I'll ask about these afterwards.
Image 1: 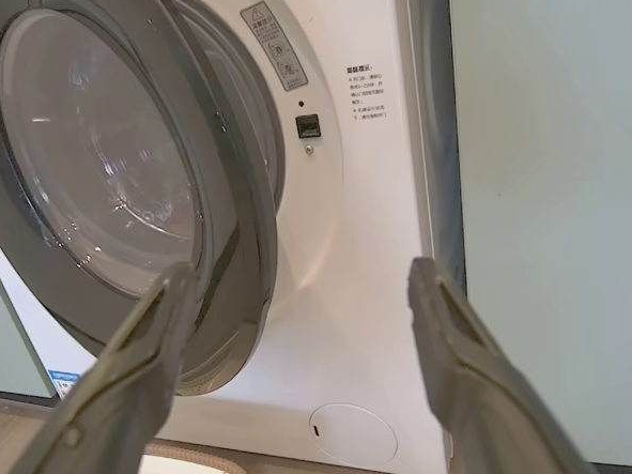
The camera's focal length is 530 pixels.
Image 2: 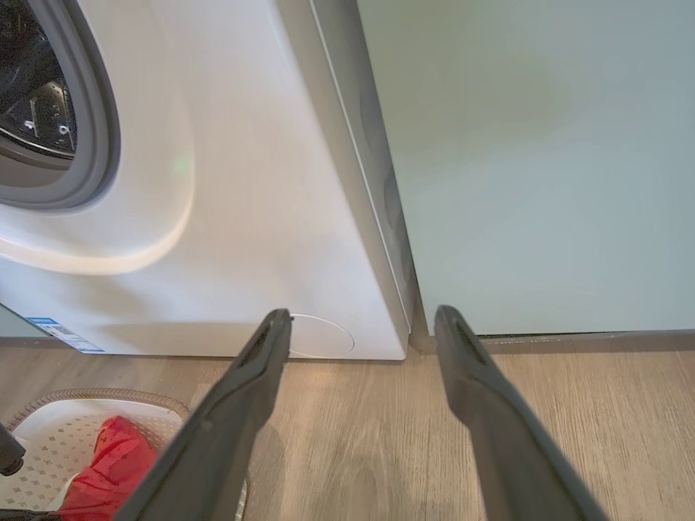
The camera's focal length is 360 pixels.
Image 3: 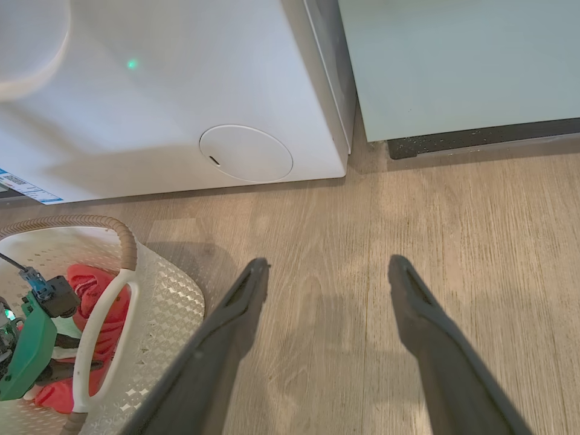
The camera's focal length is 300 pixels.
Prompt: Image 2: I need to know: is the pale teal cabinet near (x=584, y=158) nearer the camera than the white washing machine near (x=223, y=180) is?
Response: Yes

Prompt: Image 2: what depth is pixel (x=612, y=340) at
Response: 42.3 cm

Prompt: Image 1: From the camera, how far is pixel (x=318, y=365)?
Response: 63.1 cm

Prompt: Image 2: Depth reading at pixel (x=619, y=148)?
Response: 20.3 cm

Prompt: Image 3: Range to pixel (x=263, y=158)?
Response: 37.0 cm

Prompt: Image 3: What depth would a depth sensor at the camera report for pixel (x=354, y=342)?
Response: 31.1 cm

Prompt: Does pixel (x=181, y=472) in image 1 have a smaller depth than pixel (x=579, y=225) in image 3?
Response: No

